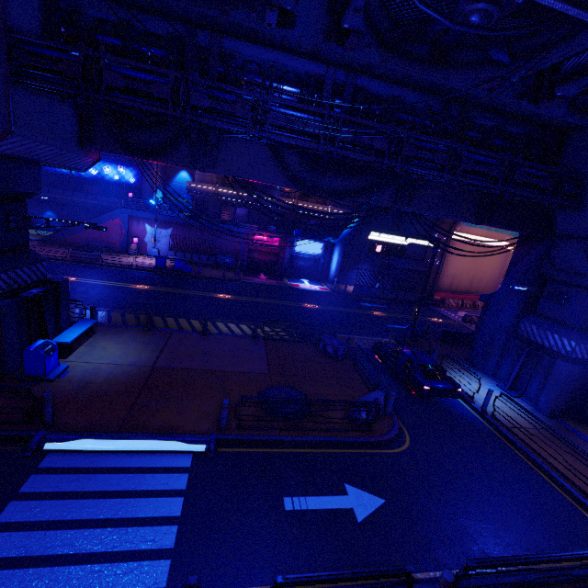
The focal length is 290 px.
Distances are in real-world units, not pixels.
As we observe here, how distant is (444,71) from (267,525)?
1286 centimetres

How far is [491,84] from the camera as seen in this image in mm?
8062

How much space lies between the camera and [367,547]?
23.3ft

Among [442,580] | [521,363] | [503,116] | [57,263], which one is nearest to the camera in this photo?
[442,580]

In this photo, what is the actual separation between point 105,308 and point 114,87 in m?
12.7

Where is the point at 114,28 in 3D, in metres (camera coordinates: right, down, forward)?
(-6.42, -9.47, 10.51)

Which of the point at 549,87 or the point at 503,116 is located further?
the point at 503,116

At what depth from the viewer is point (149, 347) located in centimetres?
1391

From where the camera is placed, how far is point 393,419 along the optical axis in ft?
38.6

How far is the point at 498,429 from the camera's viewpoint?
40.9 ft

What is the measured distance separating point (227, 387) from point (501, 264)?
42494mm

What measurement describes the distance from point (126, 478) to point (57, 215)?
3998 cm

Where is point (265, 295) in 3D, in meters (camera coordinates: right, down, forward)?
(-2.59, 0.12, 26.33)

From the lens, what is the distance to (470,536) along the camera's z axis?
307 inches

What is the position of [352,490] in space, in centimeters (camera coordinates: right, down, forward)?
(169, 570, 854)

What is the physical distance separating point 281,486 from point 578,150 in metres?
17.5

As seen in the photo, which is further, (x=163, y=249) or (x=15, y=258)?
(x=163, y=249)

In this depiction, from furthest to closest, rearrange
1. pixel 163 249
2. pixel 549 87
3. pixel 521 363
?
1. pixel 163 249
2. pixel 521 363
3. pixel 549 87

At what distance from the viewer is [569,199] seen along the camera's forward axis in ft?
41.9

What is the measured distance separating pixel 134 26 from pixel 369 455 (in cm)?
1657

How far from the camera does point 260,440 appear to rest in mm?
9586

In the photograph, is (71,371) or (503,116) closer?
(71,371)

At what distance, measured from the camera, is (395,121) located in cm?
1292
